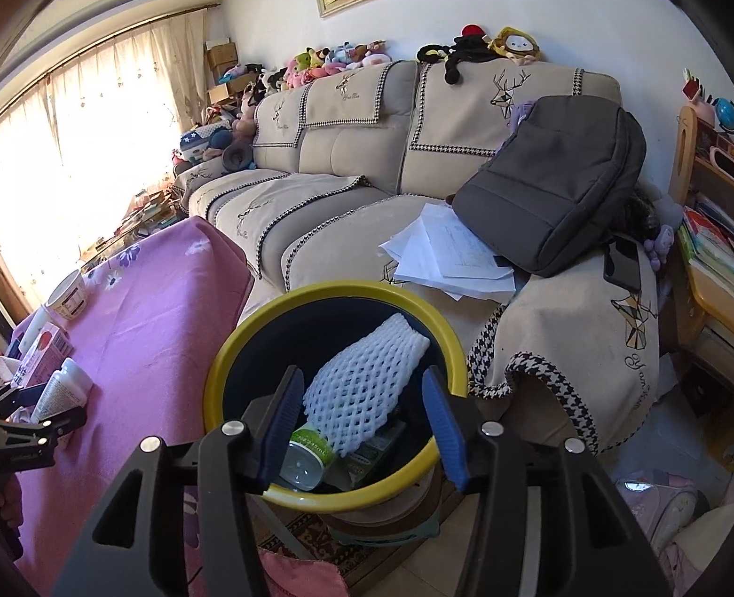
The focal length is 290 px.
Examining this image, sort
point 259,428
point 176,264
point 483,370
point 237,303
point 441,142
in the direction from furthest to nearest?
point 441,142 → point 483,370 → point 237,303 → point 176,264 → point 259,428

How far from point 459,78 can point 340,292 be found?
0.92m

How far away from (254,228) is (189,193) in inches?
49.01

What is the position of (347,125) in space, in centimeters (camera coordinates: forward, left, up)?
(115.9, 8.5, 79.7)

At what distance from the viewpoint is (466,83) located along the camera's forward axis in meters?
0.72

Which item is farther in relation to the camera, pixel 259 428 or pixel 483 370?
pixel 483 370

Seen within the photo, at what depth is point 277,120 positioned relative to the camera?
1.53 m

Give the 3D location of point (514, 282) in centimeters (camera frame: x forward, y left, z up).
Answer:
(47.2, -26.5, 3.0)

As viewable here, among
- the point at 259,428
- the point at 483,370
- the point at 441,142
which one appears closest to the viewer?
the point at 259,428

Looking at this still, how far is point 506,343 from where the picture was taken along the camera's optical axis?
1.215 feet

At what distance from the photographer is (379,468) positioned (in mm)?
308

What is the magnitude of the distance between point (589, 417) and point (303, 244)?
30.56 inches

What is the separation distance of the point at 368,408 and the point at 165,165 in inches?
117.98

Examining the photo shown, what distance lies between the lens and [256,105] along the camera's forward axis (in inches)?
68.37

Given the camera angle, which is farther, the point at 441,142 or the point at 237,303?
the point at 441,142

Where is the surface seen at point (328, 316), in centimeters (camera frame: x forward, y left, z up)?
(32.5, 4.3, -2.1)

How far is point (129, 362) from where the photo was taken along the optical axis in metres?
0.20

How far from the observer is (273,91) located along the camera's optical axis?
1625 mm

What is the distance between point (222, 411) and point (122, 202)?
114.68 inches

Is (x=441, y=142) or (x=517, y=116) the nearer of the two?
(x=517, y=116)

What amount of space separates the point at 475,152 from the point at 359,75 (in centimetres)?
69.7

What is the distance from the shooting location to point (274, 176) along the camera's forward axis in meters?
1.54

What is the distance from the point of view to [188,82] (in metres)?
1.76
